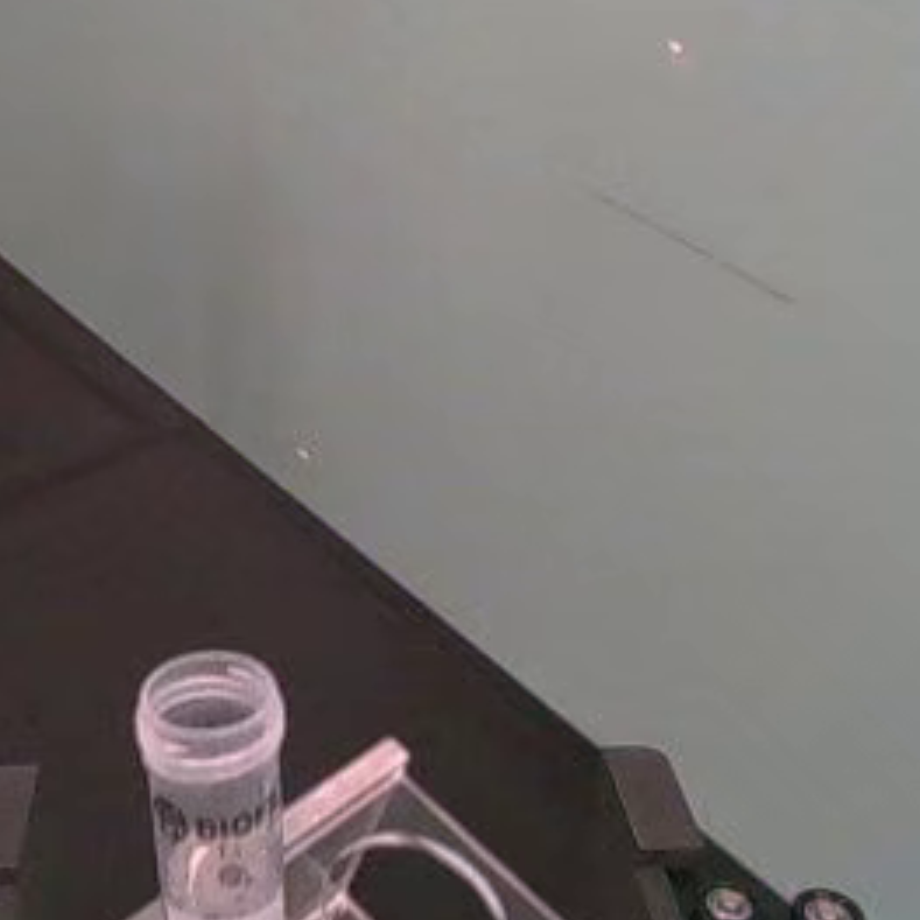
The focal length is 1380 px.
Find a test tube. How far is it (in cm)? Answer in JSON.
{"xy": [208, 718], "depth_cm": 17.5}
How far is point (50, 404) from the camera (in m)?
0.413
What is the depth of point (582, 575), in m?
0.775
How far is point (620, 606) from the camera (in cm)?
76.4
